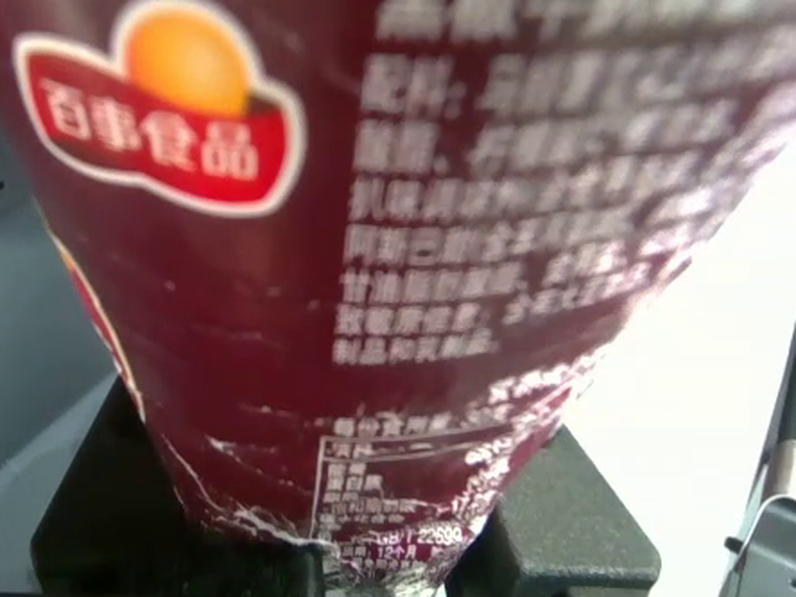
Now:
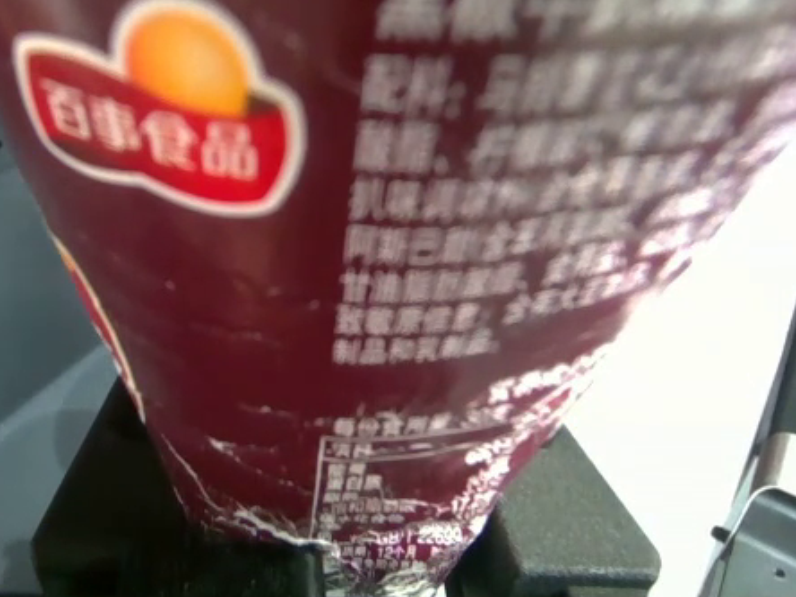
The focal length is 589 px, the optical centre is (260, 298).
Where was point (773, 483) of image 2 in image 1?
[784, 491]
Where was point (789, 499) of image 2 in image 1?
out of view
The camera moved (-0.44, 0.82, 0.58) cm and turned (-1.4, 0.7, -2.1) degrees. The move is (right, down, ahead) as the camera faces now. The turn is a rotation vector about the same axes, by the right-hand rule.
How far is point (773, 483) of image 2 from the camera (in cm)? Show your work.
In image 1: (784, 491)
Lens distortion: too large to triangulate
Depth ≈ 37.8 cm
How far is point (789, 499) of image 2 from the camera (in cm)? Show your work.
In image 1: out of view, so can't triangulate
Depth ≈ 36.8 cm
